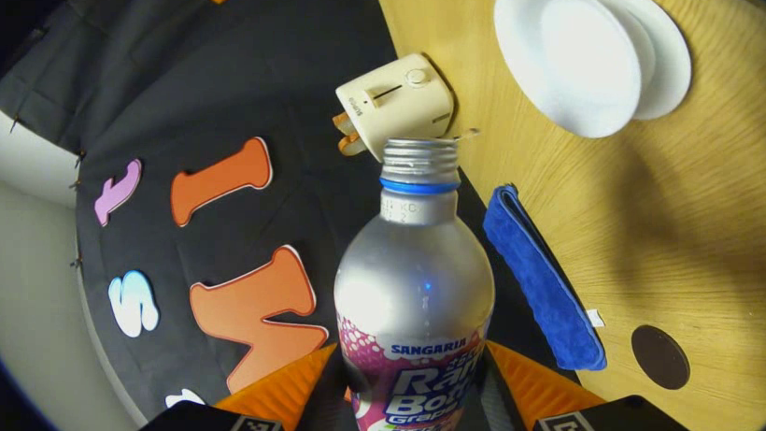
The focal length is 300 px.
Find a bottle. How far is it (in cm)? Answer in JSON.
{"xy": [415, 294], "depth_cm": 8.5}
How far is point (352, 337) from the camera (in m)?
0.095
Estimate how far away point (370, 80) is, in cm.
37.8
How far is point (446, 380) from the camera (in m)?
0.094
